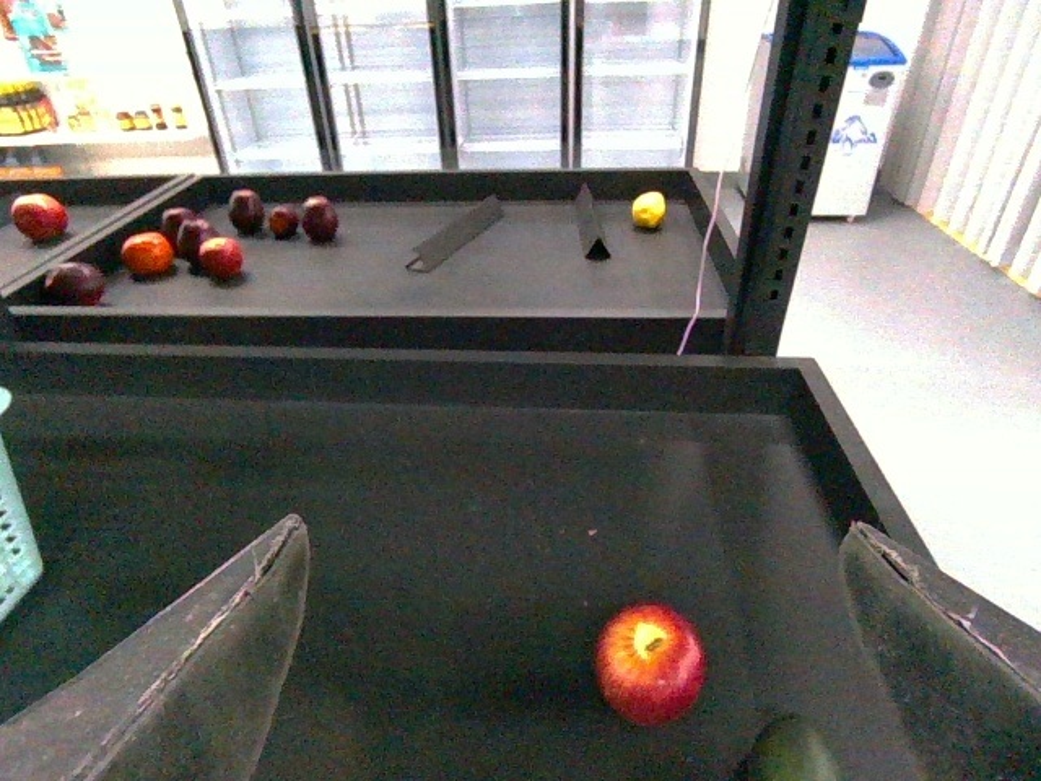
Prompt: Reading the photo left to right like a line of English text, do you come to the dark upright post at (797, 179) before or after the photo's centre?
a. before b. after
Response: b

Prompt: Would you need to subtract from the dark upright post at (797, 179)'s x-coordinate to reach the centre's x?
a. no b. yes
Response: b

